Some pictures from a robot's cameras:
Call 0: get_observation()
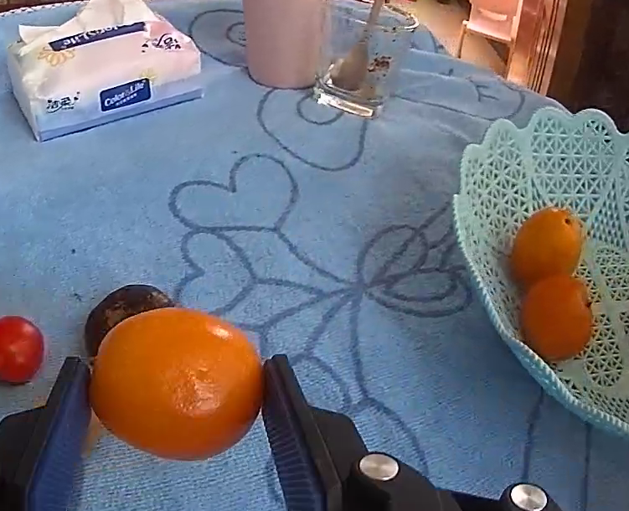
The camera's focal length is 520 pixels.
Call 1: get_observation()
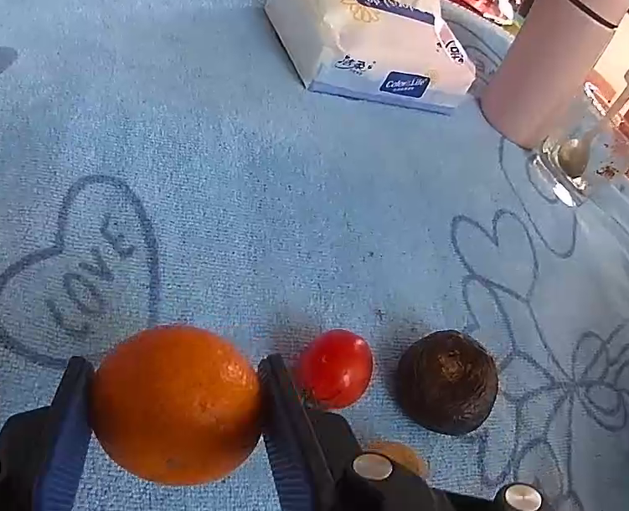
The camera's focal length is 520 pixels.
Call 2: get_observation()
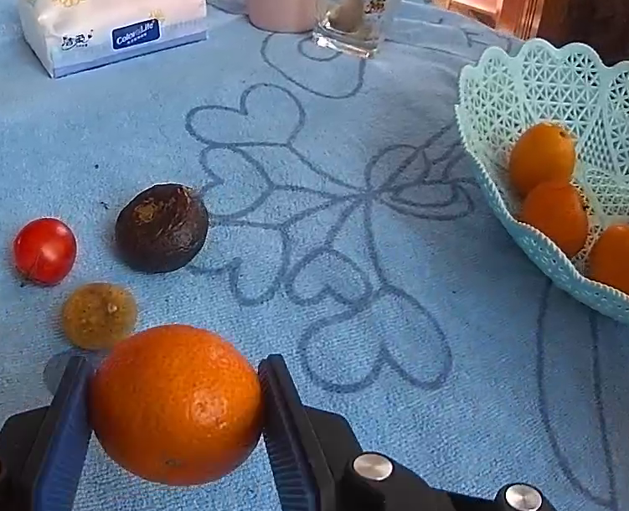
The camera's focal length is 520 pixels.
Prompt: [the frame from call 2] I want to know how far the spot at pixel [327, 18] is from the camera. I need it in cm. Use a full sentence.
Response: The distance between the lens and the spot at pixel [327, 18] is 37.8 cm.

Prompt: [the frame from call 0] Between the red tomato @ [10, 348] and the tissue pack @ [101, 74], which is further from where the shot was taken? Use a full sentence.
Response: Between the tissue pack @ [101, 74] and the red tomato @ [10, 348], the object deeper in the scene is the tissue pack.

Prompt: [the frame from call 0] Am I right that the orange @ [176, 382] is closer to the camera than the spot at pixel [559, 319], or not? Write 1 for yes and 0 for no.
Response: 1

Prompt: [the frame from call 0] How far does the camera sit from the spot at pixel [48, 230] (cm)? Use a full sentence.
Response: Along the camera's viewing axis, the spot at pixel [48, 230] is 24.1 cm out.

